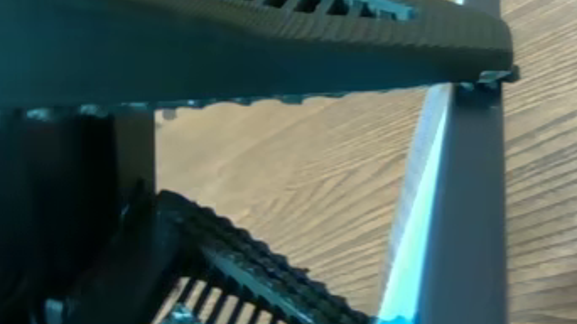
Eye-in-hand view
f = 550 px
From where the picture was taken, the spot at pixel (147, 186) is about 15.6 cm away.
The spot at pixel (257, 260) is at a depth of 14.3 cm.
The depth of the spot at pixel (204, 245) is 14.6 cm.
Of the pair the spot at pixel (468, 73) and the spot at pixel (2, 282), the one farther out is the spot at pixel (2, 282).
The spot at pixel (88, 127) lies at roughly 12.0 cm from the camera.
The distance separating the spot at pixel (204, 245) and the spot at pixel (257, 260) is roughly 1.5 cm.
